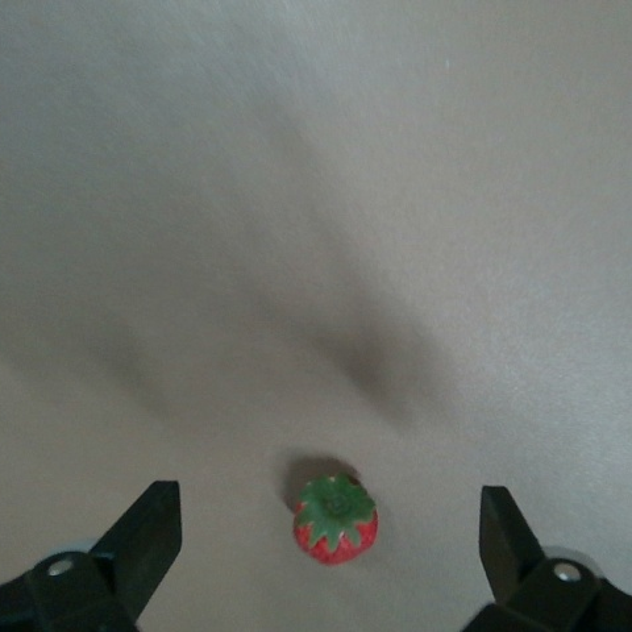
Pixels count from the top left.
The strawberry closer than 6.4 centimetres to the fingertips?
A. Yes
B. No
A.
